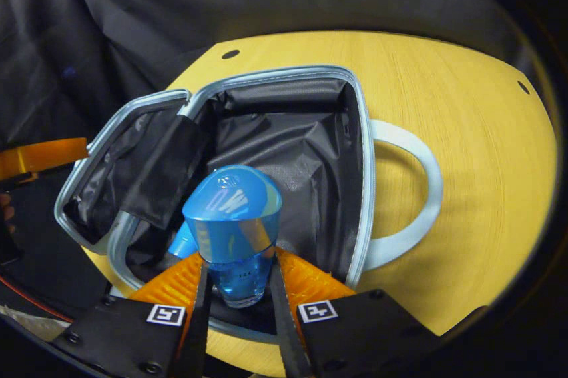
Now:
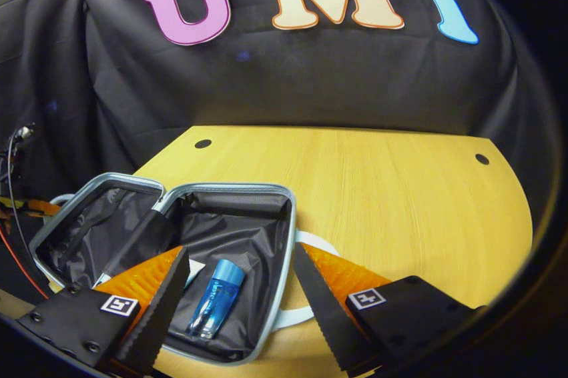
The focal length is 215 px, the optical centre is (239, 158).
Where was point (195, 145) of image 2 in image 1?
[222, 56]
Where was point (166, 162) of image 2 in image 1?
[192, 77]
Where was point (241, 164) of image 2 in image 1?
[278, 67]
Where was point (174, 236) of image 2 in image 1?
[208, 145]
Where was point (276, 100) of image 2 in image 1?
[304, 5]
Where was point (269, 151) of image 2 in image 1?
[308, 53]
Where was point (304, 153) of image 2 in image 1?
[346, 52]
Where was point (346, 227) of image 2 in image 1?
[413, 123]
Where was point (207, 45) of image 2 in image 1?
out of view
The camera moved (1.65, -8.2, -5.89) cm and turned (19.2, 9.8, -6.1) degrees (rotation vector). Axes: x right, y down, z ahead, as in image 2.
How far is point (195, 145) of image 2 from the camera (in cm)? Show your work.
In image 1: (222, 56)
Lens distortion: too large to triangulate
Estimated depth ≈ 70.0 cm
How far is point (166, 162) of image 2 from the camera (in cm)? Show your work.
In image 1: (192, 77)
Lens distortion: too large to triangulate
Estimated depth ≈ 63.9 cm
